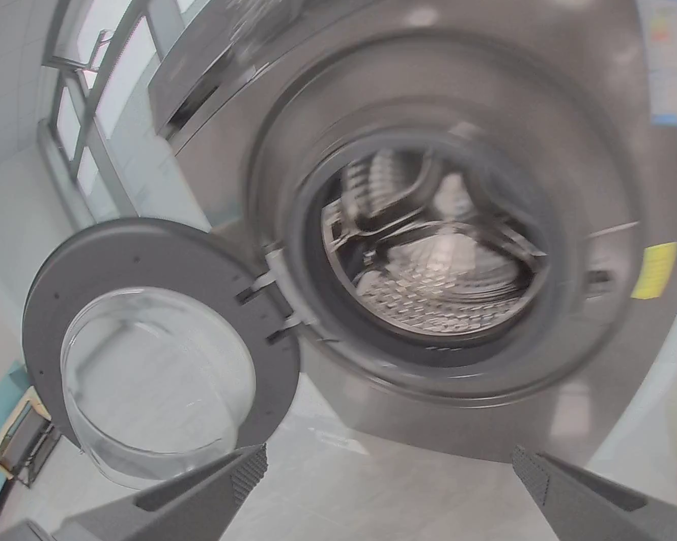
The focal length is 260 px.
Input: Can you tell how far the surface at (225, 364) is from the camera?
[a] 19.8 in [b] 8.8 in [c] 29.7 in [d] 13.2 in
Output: d
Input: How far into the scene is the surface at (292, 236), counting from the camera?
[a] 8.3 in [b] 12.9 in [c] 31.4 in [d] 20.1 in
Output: b
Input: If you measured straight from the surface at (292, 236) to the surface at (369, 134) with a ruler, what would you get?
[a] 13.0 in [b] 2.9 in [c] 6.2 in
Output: c
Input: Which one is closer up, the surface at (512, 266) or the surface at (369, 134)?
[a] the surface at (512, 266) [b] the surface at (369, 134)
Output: b
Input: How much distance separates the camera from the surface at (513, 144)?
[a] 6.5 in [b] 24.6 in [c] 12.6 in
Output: a
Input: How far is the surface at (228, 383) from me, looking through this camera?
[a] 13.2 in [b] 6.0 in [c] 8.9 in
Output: a
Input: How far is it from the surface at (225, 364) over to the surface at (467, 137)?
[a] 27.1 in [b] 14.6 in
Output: b
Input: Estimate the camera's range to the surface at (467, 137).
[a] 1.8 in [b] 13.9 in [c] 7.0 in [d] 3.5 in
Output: c
